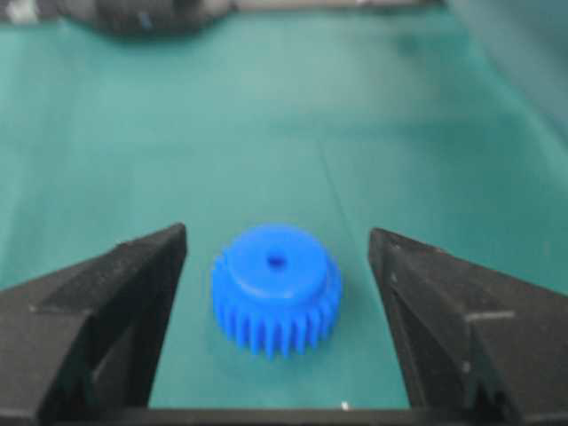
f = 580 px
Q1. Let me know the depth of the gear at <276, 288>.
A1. 32.6 cm.

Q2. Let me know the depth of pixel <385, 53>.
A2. 61.9 cm.

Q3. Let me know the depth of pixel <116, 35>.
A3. 61.3 cm.

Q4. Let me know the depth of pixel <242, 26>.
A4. 65.3 cm.

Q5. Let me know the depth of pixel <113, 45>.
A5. 61.1 cm.

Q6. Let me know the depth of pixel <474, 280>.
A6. 11.2 cm.

